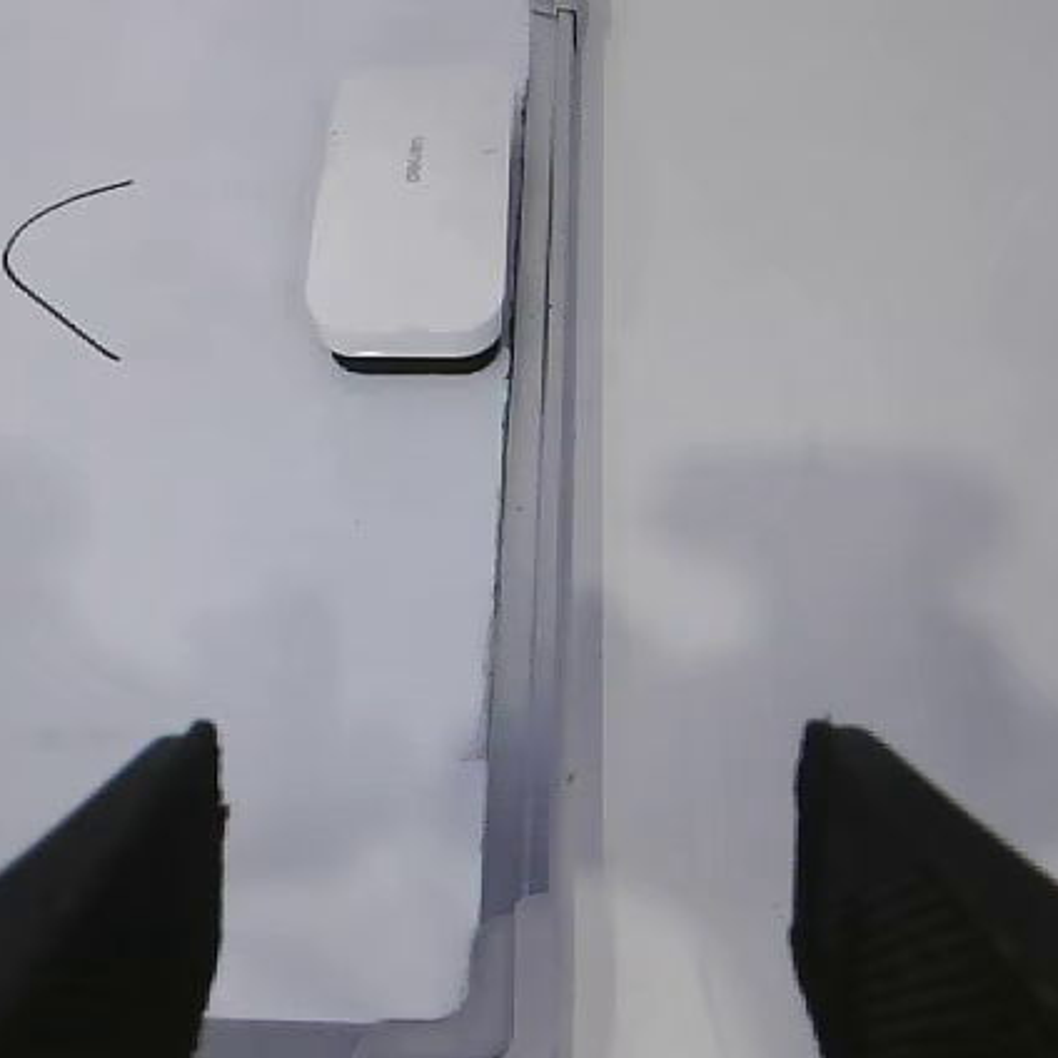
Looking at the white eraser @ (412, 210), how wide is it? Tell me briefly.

Best guess: 0.062 m.

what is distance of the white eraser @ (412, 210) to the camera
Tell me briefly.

Looks like 0.397 m.

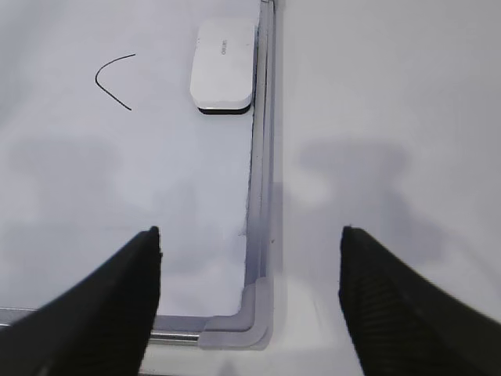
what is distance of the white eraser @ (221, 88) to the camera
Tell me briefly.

Looks like 0.382 m.

